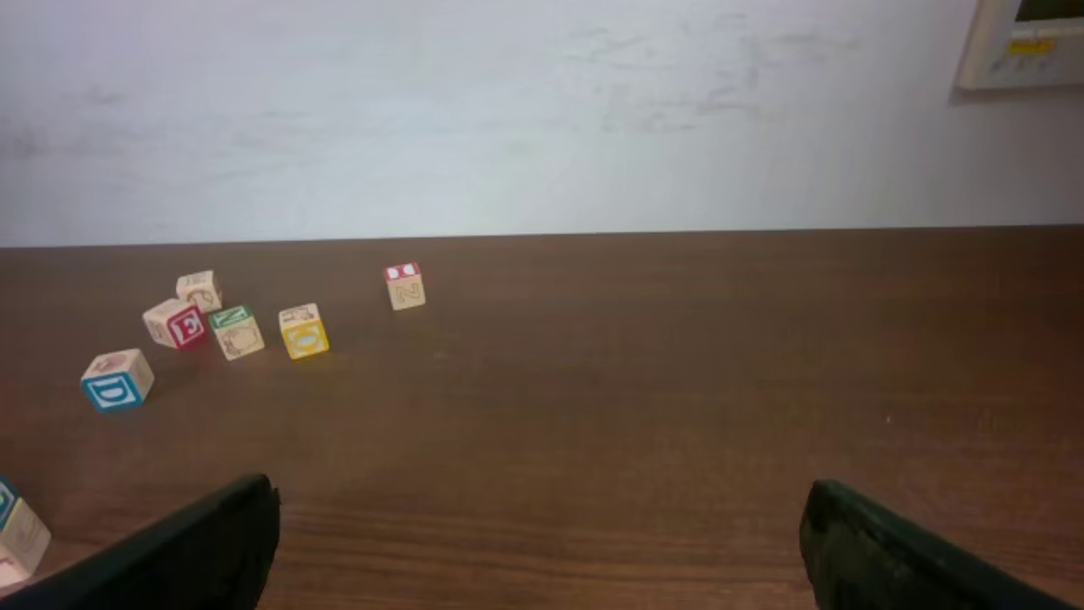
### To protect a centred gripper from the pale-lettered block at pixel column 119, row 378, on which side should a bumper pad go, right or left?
left

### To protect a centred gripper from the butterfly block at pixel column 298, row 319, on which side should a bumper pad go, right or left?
left

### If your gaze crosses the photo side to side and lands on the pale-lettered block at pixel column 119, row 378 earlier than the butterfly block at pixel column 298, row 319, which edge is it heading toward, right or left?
right

